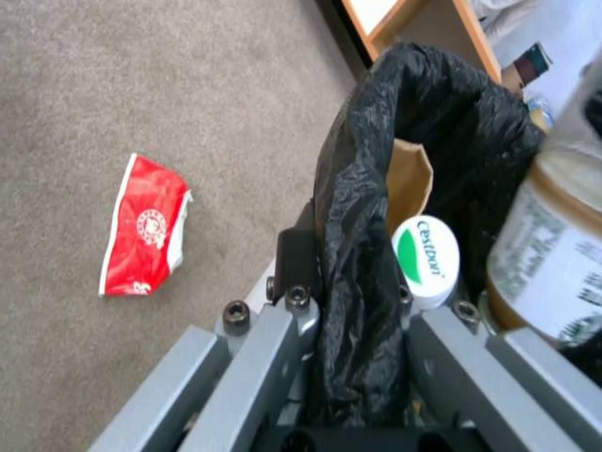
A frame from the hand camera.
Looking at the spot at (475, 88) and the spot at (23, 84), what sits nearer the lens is the spot at (475, 88).
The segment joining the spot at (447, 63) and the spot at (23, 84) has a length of 50.8 centimetres.
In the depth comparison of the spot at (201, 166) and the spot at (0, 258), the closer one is the spot at (0, 258).
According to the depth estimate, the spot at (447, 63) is 15.4 centimetres from the camera.
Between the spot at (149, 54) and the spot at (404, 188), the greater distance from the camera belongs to the spot at (149, 54).
